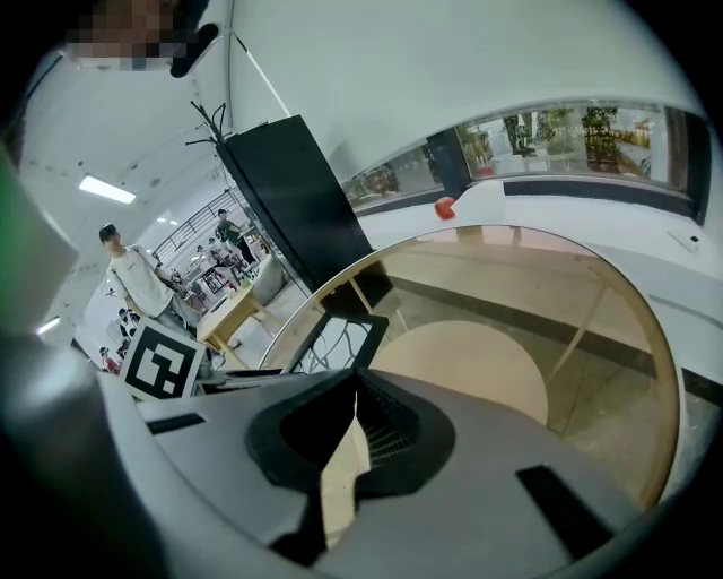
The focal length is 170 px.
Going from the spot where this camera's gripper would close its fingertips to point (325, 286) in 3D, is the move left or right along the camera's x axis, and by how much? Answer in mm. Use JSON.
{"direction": "left", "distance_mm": 81}

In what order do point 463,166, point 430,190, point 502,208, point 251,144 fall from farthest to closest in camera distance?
point 430,190 → point 463,166 → point 251,144 → point 502,208

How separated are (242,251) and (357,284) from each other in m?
4.147

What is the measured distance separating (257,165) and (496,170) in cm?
98.9

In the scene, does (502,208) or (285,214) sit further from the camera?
(285,214)

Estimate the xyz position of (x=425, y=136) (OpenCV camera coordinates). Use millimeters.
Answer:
(236, -541, 473)

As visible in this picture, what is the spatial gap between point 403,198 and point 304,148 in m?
0.574

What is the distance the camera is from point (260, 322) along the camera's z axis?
69.69 inches

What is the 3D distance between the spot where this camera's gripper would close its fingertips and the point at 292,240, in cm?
67.1

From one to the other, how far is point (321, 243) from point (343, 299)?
37.7 centimetres

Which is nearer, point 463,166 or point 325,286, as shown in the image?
point 325,286

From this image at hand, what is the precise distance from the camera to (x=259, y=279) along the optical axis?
188.3 centimetres

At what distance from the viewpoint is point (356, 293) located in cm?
48.6

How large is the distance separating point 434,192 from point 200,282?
5.190 metres

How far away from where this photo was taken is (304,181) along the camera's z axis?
637 mm

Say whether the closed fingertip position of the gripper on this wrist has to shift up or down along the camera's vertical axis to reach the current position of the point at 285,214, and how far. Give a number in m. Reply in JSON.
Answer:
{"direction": "up", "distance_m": 0.346}

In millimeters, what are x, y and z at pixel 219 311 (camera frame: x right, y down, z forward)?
(-1010, 180, 1022)

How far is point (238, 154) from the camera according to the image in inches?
18.42

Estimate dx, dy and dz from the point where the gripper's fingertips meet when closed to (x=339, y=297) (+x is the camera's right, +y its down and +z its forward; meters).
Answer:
(-0.048, -0.022, 0.354)

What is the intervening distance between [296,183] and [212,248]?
181.80 inches

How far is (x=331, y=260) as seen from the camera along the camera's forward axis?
0.789 m

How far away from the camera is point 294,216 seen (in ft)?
2.135

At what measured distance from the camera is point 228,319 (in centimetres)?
91.7

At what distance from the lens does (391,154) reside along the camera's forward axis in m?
0.634

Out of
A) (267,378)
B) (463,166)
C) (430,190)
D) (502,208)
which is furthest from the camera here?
(430,190)

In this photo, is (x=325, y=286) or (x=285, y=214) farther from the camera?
(x=285, y=214)

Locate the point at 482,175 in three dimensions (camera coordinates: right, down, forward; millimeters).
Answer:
(542, -488, 575)
